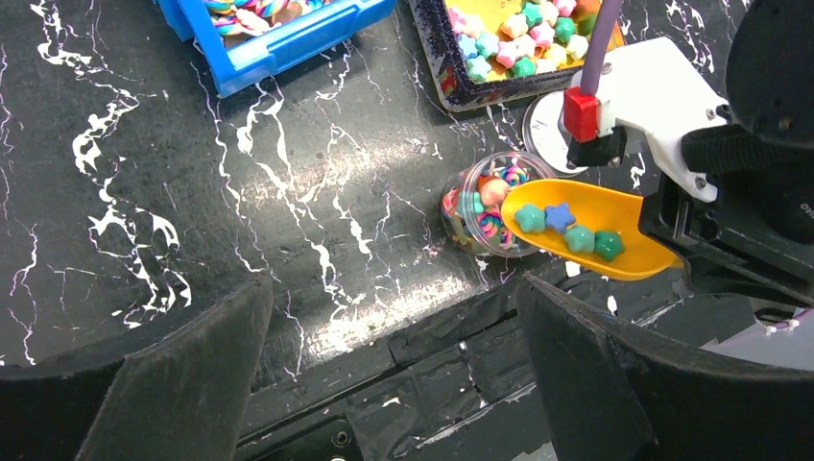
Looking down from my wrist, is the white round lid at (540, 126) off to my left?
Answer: Nope.
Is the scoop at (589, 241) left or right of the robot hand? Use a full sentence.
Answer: In the photo, the scoop at (589, 241) is found to the right of the gripper.
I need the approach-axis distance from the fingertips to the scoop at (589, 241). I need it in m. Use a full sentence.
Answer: Ignoring sideways offset, the scoop at (589, 241) is ahead of the fingertips along the gripper's axis by 0.103 m.
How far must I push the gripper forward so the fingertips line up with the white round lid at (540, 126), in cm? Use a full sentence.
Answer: In the gripper's forward direction, the gap from the tips to the white round lid at (540, 126) measures 24.7 cm.
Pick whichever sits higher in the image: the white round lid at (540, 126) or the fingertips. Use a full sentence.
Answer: The white round lid at (540, 126) is higher in the image.
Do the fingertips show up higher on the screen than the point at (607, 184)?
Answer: Nope.
